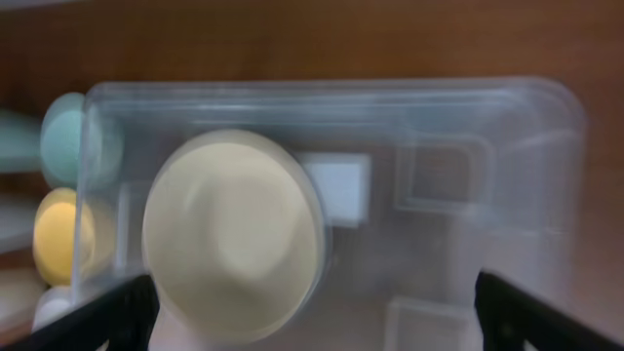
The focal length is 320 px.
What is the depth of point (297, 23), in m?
0.37
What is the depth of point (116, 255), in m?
0.33
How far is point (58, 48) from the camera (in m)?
0.50
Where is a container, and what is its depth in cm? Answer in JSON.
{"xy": [447, 155], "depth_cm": 31.0}
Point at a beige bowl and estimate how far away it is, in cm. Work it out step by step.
Position in the image: (235, 240)
Endpoints: (150, 268), (318, 203)
Span in the image = sqrt((318 - 150)**2 + (268 - 203)**2) = 180 px
Physical span ~ 19.0 cm
Depth = focal length * physical span / span in the image = 320 * 19.0 / 180 = 33.8 cm
